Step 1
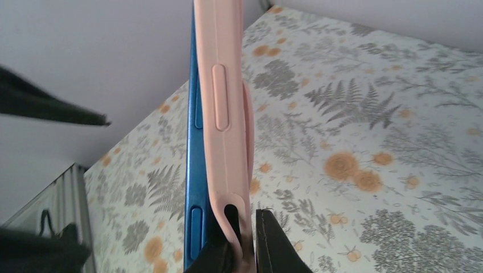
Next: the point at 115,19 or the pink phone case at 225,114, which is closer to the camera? The pink phone case at 225,114
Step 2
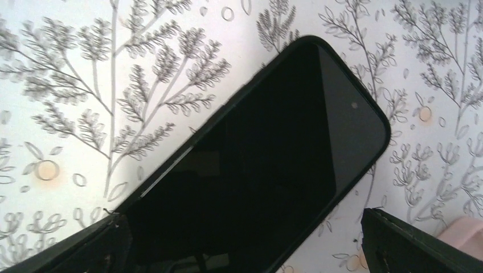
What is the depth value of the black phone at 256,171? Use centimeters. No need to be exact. Approx. 12 centimetres
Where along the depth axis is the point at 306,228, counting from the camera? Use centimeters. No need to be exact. Approx. 13 centimetres
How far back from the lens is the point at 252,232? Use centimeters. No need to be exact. Approx. 12 centimetres
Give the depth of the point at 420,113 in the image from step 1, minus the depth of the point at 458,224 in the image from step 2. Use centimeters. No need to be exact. 19 centimetres
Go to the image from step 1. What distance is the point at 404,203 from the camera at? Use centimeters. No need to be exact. Approx. 30 centimetres
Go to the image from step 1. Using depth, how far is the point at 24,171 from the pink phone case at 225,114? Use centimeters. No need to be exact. Approx. 80 centimetres
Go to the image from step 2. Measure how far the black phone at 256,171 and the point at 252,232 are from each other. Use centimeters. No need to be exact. Approx. 3 centimetres
